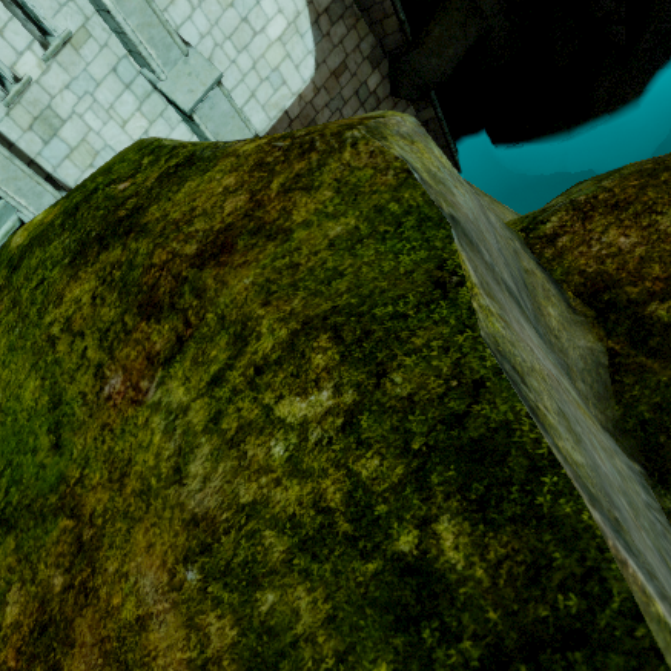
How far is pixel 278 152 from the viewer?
5.95 feet

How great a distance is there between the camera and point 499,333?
1184mm

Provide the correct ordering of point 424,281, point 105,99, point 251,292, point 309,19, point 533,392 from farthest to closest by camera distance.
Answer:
point 309,19, point 105,99, point 251,292, point 424,281, point 533,392

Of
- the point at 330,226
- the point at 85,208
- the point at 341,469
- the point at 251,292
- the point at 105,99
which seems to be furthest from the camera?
the point at 105,99

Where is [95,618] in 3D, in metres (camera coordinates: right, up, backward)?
(-0.61, -0.72, -1.15)

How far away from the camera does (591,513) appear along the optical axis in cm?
90

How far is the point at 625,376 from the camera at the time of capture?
2006 millimetres

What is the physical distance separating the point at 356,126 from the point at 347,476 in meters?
1.29

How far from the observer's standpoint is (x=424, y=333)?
3.76 ft

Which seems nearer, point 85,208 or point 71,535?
point 71,535

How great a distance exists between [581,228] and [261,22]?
8.83m

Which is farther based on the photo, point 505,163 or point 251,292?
point 505,163

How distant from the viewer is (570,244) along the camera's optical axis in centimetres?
244

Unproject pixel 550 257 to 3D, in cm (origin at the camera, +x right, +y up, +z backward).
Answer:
(99, 36, -245)

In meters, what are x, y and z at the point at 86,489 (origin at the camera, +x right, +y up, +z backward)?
(-0.74, -0.45, -1.35)

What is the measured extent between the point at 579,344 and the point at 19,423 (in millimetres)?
2111

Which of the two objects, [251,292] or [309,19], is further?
[309,19]

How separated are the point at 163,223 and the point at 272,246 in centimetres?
56

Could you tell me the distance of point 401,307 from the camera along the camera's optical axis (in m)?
1.21

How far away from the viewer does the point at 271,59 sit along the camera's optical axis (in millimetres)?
9552

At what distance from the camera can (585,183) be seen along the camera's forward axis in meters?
2.91

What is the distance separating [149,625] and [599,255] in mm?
2281

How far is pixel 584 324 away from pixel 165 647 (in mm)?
1908
